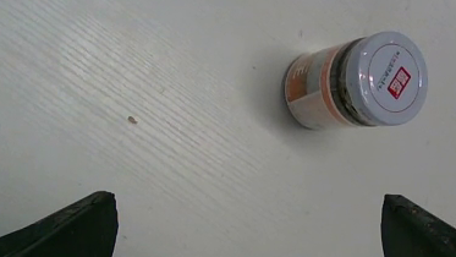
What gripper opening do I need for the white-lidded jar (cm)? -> about 5.4 centimetres
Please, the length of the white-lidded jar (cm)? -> about 10.2 centimetres
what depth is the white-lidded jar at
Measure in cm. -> about 29.8 centimetres
